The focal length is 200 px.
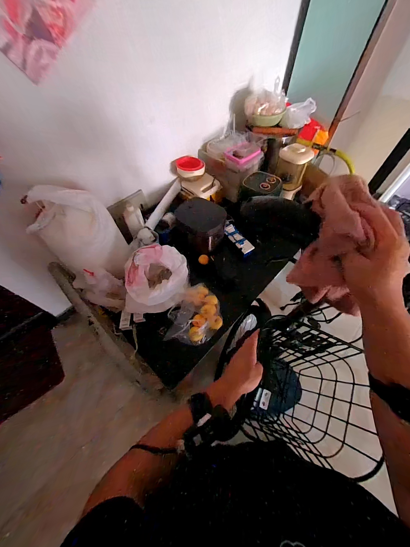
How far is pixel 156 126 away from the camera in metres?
1.189

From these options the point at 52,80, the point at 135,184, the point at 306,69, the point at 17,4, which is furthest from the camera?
the point at 306,69

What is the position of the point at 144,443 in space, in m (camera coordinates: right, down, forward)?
(-0.097, 0.272, 0.314)

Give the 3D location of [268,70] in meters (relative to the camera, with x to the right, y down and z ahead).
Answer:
(0.482, -1.532, 1.473)

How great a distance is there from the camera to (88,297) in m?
0.942

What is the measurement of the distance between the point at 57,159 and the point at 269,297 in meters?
1.599

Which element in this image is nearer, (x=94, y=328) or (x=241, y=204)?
(x=94, y=328)

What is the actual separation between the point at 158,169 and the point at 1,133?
2.466ft

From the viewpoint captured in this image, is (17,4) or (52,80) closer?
(17,4)

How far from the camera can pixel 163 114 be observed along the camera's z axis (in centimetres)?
118.5

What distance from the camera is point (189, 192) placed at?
143.1cm

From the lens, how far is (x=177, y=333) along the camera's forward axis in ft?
3.151

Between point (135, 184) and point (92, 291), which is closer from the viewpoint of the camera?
point (92, 291)

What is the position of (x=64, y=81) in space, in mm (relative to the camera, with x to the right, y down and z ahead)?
(-588, -803, 816)

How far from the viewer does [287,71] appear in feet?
5.354

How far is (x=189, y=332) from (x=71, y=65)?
1255 mm

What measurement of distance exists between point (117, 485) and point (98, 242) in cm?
89.3

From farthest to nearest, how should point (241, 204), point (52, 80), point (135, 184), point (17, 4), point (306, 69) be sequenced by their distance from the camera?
point (306, 69)
point (241, 204)
point (135, 184)
point (52, 80)
point (17, 4)

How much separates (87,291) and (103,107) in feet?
3.089

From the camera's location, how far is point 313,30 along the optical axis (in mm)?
1412

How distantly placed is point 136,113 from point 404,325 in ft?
4.731

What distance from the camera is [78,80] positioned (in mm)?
854

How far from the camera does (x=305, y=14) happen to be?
1.391 m
